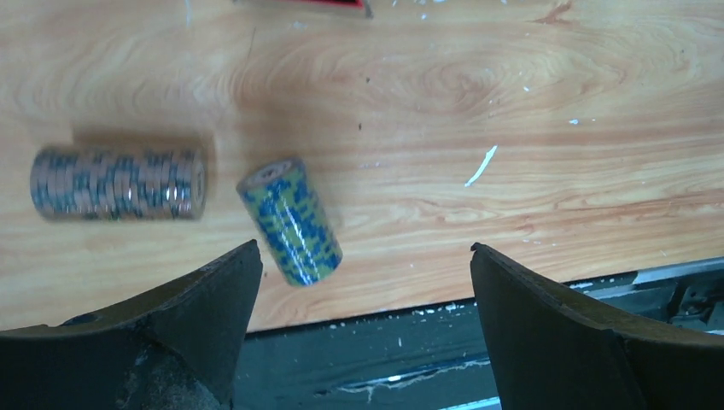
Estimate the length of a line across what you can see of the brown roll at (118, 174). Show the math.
Physical size ≈ 3.4 cm
Endpoints: (118, 149), (118, 219)
Size in the image = 219 - 149 = 70 px
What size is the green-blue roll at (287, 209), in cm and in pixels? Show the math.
Physical size ≈ 7.3 cm
Endpoints: (264, 166), (324, 279)
Size in the image = √((324 - 264)² + (279 - 166)²) = 128 px
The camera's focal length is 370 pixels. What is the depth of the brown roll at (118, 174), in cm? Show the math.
Depth = focal length × physical size / size in the image = 370 × 3.4 / 70 = 18.0 cm
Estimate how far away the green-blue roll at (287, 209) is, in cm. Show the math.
Depth = focal length × physical size / size in the image = 370 × 7.3 / 128 = 21.1 cm
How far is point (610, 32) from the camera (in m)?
0.23
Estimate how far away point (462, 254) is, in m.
0.28
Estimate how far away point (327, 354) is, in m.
0.29
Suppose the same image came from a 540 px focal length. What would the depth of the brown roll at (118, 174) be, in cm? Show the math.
Depth = focal length × physical size / size in the image = 540 × 3.4 / 70 = 26.2 cm
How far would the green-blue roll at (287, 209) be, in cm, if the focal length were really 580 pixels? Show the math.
Depth = focal length × physical size / size in the image = 580 × 7.3 / 128 = 33.1 cm
